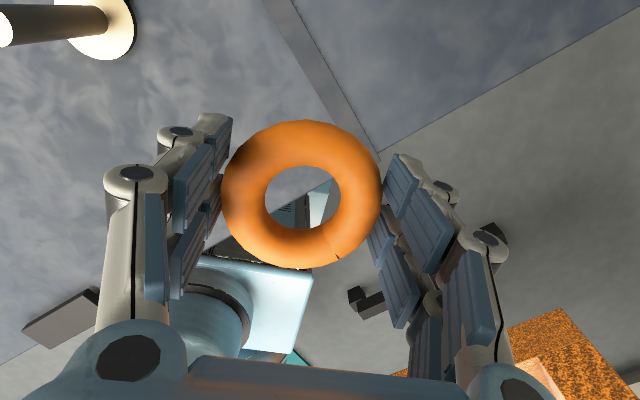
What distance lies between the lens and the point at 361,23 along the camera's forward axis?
32.7 centimetres

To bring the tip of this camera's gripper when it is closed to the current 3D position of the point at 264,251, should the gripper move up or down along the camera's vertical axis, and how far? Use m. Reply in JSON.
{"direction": "down", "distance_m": 0.025}

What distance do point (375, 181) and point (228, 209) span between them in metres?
0.07

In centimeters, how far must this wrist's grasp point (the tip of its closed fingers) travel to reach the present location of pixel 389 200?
3.8

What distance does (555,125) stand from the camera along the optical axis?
114.4cm

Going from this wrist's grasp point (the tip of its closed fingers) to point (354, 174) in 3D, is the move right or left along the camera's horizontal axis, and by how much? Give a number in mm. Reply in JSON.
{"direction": "right", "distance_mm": 21}

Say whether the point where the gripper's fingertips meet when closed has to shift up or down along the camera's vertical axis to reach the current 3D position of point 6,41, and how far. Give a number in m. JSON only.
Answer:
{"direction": "up", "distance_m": 0.098}

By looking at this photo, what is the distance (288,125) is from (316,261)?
0.218 ft

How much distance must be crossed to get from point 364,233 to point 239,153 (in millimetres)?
68

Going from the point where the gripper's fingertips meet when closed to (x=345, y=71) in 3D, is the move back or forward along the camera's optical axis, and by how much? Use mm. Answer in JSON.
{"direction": "forward", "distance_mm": 199}

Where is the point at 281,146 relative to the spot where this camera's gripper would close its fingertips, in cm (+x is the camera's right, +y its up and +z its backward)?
(-0.9, 2.1, 1.2)

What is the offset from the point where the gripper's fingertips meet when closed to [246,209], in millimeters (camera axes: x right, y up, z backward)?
(-26, -5, 1)

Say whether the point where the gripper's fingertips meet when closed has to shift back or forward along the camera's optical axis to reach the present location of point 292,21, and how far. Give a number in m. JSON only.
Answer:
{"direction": "forward", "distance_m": 0.173}

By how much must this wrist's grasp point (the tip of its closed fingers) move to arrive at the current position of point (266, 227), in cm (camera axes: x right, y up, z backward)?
(-1.8, -1.3, -0.8)

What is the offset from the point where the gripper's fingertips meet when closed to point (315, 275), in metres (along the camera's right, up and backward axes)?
(-0.013, -0.319, -1.279)

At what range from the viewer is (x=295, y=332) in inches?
27.77

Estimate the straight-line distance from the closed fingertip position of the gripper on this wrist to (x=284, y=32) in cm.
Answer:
24.0

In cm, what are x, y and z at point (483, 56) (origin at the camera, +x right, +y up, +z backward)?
(16.7, 14.7, -34.7)

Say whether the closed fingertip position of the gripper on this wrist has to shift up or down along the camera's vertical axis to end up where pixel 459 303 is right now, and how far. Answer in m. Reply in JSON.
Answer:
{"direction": "down", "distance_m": 0.027}

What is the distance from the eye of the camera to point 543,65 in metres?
1.05
